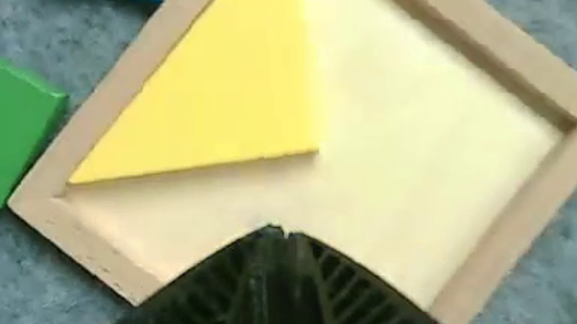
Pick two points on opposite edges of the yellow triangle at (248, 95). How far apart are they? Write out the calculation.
True size: about 4.6 cm
Edge pixels: (181, 41), (316, 150)
Size in pixels = sqrt((316 - 181)^2 + (150 - 41)^2) = 174 px
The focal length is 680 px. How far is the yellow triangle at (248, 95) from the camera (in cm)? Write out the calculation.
Distance = focal length * true size / size in pixels = 680 * 4.6 / 174 = 18.0 cm
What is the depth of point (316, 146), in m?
0.19
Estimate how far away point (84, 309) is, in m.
0.19
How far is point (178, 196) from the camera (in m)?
0.19
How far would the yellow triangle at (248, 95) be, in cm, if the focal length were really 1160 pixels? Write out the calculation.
Distance = focal length * true size / size in pixels = 1160 * 4.6 / 174 = 30.7 cm
